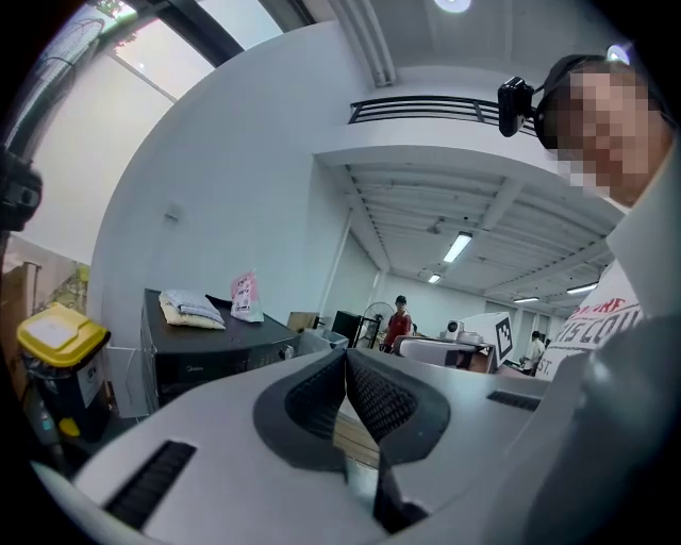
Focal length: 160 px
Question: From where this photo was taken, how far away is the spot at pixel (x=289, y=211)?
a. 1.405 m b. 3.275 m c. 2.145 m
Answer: a.

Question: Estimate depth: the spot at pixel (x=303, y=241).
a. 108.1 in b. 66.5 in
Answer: b.

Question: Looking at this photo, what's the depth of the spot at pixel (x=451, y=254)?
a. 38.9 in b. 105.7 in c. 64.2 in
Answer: b.

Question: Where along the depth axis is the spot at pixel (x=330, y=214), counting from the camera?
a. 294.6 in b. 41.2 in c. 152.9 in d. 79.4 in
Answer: d.

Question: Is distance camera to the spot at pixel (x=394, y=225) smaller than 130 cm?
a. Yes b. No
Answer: b.

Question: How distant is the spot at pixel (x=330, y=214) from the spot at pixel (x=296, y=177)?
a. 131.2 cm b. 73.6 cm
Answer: b.

